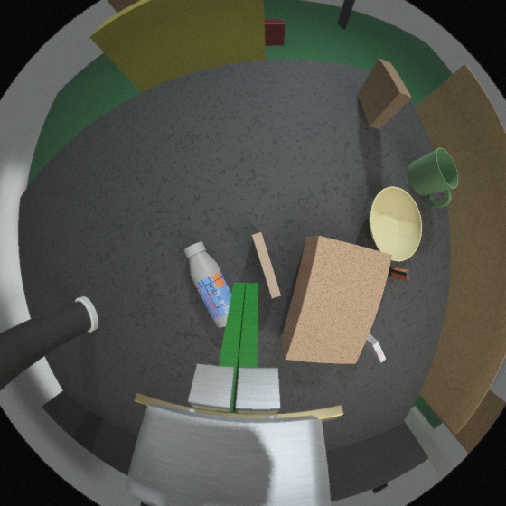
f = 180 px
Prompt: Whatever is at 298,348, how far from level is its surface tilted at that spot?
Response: 0 deg.

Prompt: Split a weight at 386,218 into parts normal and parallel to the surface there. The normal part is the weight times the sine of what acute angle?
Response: 90 deg.

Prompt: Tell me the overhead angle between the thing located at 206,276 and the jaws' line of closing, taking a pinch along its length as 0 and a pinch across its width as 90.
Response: 64 deg.

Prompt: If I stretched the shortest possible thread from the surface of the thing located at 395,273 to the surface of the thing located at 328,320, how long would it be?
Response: 4.4 centimeters.

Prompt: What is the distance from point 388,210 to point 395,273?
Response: 10.9 centimeters.

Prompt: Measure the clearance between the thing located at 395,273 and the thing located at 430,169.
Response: 15.6 centimeters.

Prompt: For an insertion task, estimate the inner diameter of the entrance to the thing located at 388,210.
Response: 11.5 centimeters.

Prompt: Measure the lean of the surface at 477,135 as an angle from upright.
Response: 0 deg.

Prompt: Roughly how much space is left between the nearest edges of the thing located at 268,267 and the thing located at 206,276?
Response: 5.3 centimeters.

